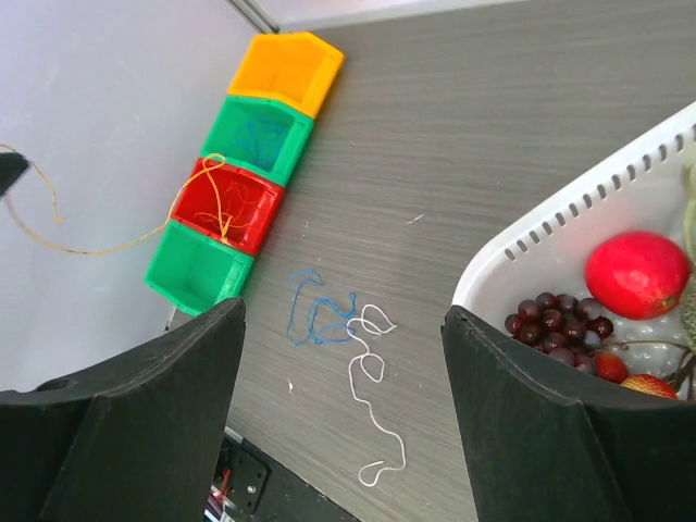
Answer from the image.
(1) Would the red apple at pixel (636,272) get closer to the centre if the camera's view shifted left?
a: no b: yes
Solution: a
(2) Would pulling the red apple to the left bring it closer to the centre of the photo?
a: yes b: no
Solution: a
